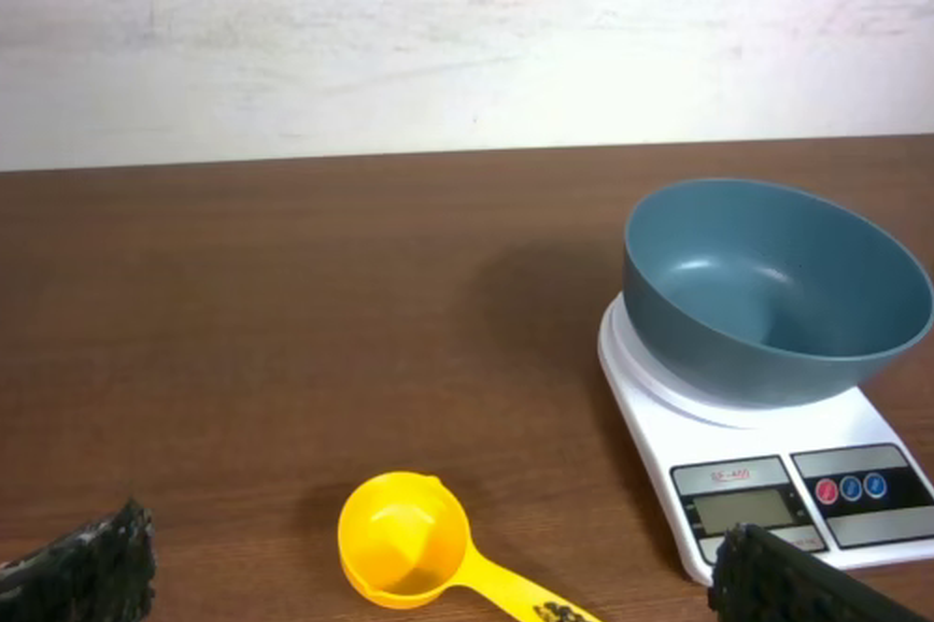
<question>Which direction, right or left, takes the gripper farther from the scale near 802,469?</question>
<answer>Left</answer>
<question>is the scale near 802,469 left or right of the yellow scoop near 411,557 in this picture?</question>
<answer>Right</answer>
